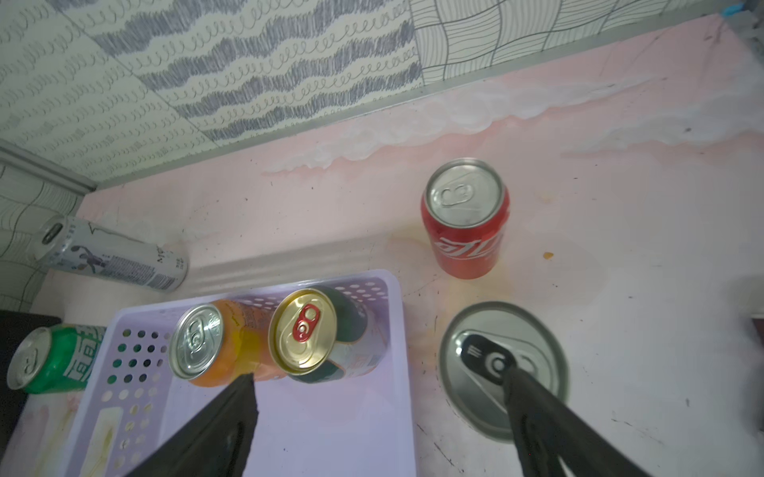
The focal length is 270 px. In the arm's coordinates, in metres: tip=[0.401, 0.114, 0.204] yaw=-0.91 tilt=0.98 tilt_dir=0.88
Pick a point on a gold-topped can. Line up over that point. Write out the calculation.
Gold-topped can: pixel (327, 343)
Spot straight below the gripper: (439, 385)
Error right in the image ~ -0.059 m
Error up in the image ~ 0.023 m
Image right, in the arm's axes = (cos(yaw), sin(yaw)) = (cos(-0.91), sin(-0.91)) = (0.614, -0.790)
Image up, in the arm's axes = (-sin(yaw), cos(yaw)) = (0.790, 0.614)
Move = error right * image right + error up * image up = -0.059 * (0.614, -0.790) + 0.023 * (0.790, 0.614) = (-0.018, 0.061) m
New position = tip + move = (0.401, 0.114) + (-0.018, 0.061) = (0.383, 0.175) m
Distance to move = sqrt((-0.018)**2 + 0.061**2) = 0.064 m
Already lined up (within 0.02 m)? 0.064 >= 0.02, so no
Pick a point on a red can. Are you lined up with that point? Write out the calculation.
Red can: pixel (465, 197)
Spot straight below the gripper: (439, 385)
Error right in the image ~ 0.042 m
Error up in the image ~ 0.111 m
Image right, in the arm's axes = (cos(yaw), sin(yaw)) = (cos(-0.91), sin(-0.91)) = (0.614, -0.790)
Image up, in the arm's axes = (-sin(yaw), cos(yaw)) = (0.790, 0.614)
Move = error right * image right + error up * image up = 0.042 * (0.614, -0.790) + 0.111 * (0.790, 0.614) = (0.113, 0.035) m
New position = tip + move = (0.401, 0.114) + (0.113, 0.035) = (0.514, 0.149) m
Distance to move = sqrt(0.113**2 + 0.035**2) = 0.118 m
Lined up (within 0.02 m)? 0.118 >= 0.02, so no
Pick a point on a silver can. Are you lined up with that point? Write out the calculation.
Silver can: pixel (73, 245)
Spot straight below the gripper: (439, 385)
Error right in the image ~ -0.368 m
Error up in the image ~ 0.121 m
Image right, in the arm's axes = (cos(yaw), sin(yaw)) = (cos(-0.91), sin(-0.91)) = (0.614, -0.790)
Image up, in the arm's axes = (-sin(yaw), cos(yaw)) = (0.790, 0.614)
Move = error right * image right + error up * image up = -0.368 * (0.614, -0.790) + 0.121 * (0.790, 0.614) = (-0.130, 0.365) m
New position = tip + move = (0.401, 0.114) + (-0.130, 0.365) = (0.271, 0.479) m
Distance to move = sqrt((-0.130)**2 + 0.365**2) = 0.387 m
Lined up (within 0.02 m)? 0.387 >= 0.02, so no
